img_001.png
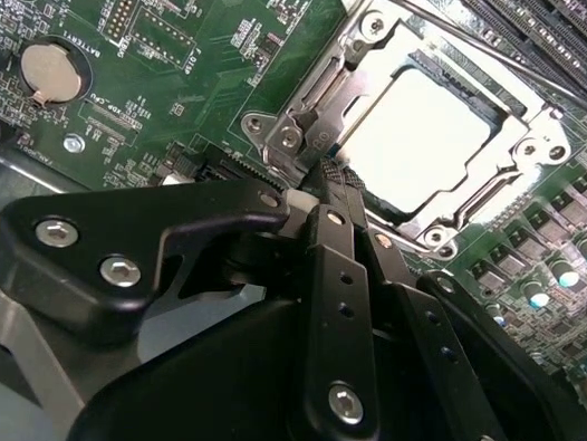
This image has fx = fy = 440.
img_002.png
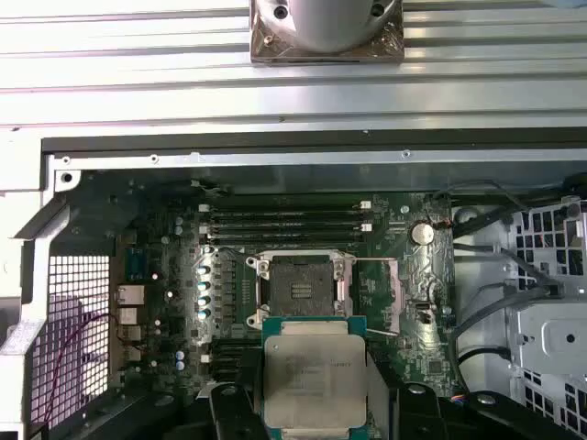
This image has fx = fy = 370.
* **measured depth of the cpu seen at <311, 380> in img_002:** 15.5 cm
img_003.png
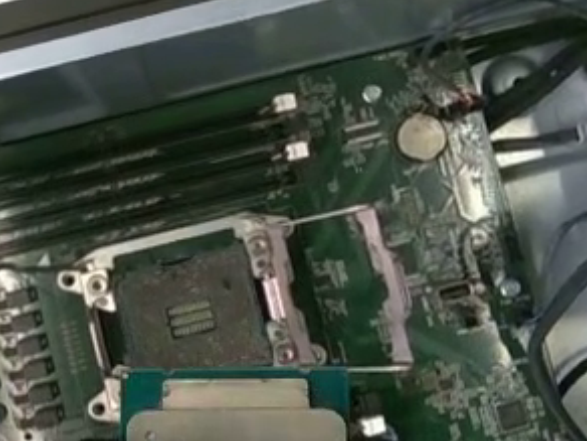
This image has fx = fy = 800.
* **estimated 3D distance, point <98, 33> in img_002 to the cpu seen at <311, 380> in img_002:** 40.8 cm
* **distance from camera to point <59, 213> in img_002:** 21.6 cm
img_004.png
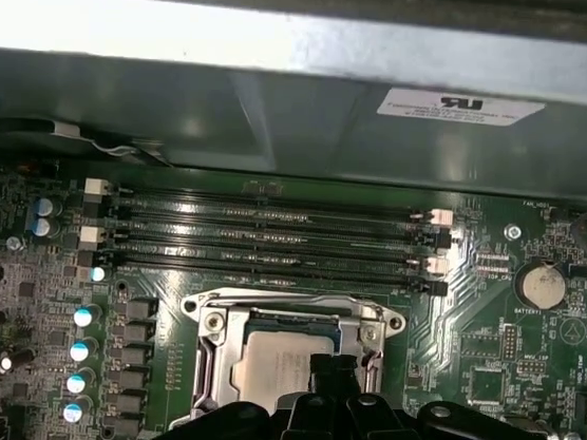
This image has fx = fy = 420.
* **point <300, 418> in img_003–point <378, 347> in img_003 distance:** 19.3 cm
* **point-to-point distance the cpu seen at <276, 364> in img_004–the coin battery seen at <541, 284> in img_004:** 12.5 cm
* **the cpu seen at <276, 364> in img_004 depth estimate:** 18.4 cm
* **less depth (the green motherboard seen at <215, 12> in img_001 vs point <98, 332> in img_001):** Point <98, 332> in img_001
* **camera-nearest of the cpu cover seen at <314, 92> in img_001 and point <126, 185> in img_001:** The cpu cover seen at <314, 92> in img_001
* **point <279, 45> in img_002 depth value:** 37.3 cm
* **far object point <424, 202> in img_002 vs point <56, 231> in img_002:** Point <424, 202> in img_002
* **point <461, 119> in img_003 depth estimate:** 35.3 cm
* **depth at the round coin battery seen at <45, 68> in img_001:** 14.7 cm
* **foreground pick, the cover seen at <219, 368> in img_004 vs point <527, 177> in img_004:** Point <527, 177> in img_004
